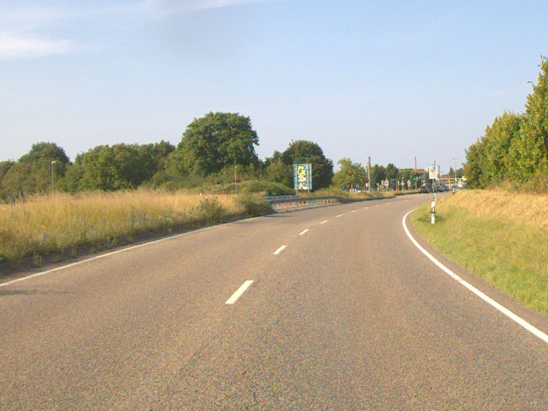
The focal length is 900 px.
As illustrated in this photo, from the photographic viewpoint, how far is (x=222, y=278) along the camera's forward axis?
49.9 feet

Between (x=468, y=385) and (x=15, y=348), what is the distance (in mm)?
4200

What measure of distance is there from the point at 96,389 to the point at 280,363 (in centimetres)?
171

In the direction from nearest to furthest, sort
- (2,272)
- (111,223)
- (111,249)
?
(2,272), (111,249), (111,223)

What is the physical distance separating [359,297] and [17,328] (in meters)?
4.93

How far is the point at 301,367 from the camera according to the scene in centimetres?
781

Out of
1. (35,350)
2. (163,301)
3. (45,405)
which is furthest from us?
(163,301)

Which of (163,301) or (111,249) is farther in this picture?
(111,249)

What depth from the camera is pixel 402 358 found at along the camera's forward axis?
26.8 feet

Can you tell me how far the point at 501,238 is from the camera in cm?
2037

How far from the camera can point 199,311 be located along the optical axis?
11.1 metres

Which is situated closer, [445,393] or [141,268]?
[445,393]

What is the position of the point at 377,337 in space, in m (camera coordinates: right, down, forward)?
(1.07, 1.30, 9.28)

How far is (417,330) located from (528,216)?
12875 millimetres

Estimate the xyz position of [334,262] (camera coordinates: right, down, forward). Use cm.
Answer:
(125, 113, 1868)

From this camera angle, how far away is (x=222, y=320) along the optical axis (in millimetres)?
10421

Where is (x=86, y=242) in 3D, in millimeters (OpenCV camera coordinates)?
(-4298, 803, 21176)

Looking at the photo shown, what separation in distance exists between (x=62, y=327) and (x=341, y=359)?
3.40 m

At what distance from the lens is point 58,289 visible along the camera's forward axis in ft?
44.2

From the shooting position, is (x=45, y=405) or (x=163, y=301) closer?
(x=45, y=405)

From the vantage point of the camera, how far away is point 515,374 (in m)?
7.42

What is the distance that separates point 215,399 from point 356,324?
3.78 meters

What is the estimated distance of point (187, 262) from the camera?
18.2 metres
